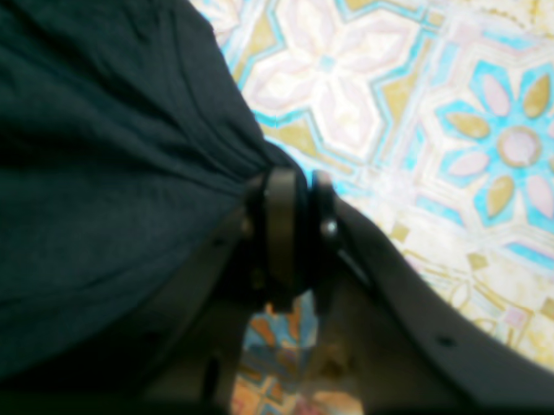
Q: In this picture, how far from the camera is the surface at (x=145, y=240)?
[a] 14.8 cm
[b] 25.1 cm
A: [a]
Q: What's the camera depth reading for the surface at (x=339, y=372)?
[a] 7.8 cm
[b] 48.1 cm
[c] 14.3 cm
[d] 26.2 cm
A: [c]
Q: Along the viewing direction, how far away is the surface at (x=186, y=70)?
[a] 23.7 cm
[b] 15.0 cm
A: [b]
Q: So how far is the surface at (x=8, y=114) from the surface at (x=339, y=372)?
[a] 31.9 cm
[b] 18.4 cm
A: [b]
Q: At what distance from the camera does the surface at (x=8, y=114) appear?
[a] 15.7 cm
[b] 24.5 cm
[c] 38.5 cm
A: [a]
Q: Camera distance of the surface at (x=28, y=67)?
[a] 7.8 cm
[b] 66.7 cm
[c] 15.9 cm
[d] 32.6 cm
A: [c]
